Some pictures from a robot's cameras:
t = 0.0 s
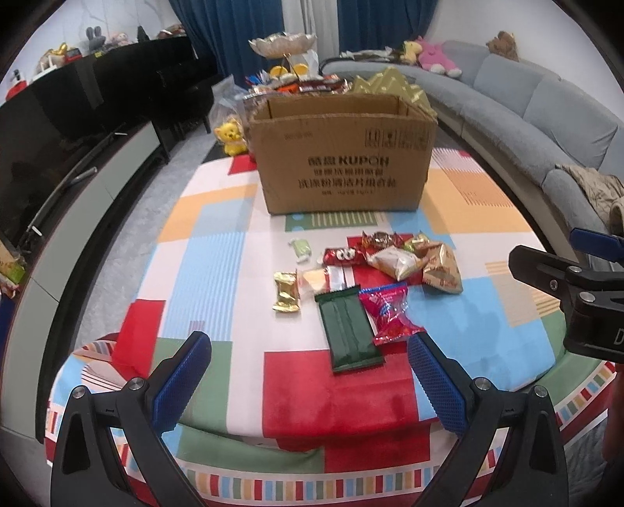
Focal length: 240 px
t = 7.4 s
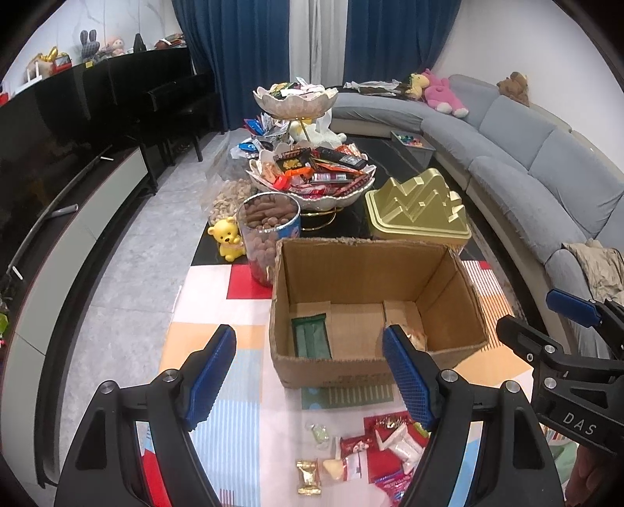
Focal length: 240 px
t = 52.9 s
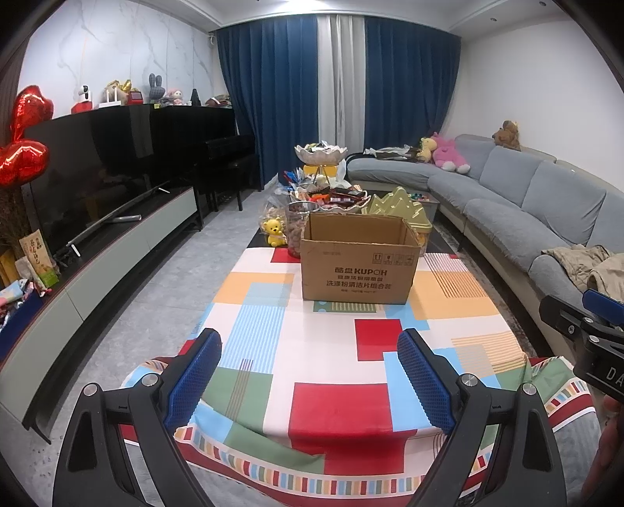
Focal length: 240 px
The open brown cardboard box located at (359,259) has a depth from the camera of forty-five centimetres.
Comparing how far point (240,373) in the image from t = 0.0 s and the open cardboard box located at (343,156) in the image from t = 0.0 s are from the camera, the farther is the open cardboard box located at (343,156) in the image from t = 0.0 s.
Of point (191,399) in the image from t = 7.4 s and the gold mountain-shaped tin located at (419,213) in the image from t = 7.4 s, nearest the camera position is point (191,399) in the image from t = 7.4 s.
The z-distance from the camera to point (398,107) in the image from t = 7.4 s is one hundred forty-eight centimetres.
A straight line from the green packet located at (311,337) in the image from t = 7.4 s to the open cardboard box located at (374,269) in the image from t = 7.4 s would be thirteen centimetres long.
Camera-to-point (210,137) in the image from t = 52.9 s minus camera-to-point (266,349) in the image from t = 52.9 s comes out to one hundred sixty-eight centimetres.
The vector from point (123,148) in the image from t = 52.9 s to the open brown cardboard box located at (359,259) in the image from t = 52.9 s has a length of one hundred seventy centimetres.
